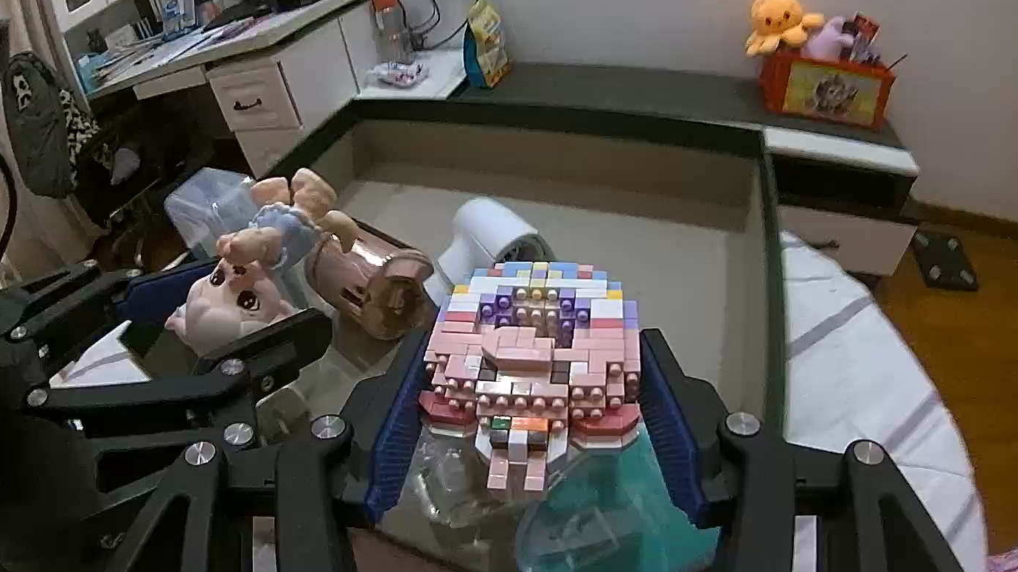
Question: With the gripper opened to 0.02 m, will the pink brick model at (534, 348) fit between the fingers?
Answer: Nope.

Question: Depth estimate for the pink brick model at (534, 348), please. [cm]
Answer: 9.8

